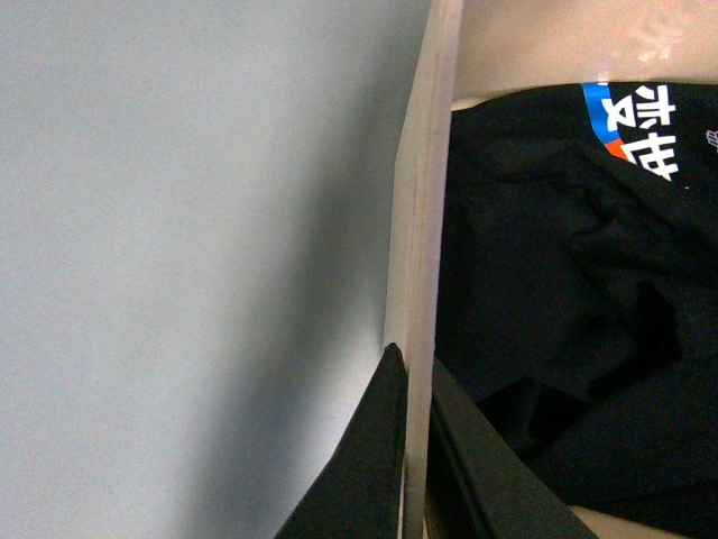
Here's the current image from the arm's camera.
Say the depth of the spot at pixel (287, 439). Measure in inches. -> Close to 10.4 inches.
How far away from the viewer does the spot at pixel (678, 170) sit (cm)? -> I'd estimate 23.0 centimetres.
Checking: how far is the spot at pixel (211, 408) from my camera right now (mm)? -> Close to 267 millimetres.
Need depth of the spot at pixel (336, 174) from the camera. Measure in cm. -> It's 27.3 centimetres away.
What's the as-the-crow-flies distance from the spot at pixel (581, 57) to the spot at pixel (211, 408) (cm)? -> It comes to 27.1 centimetres.
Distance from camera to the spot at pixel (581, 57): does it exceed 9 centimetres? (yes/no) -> Yes.
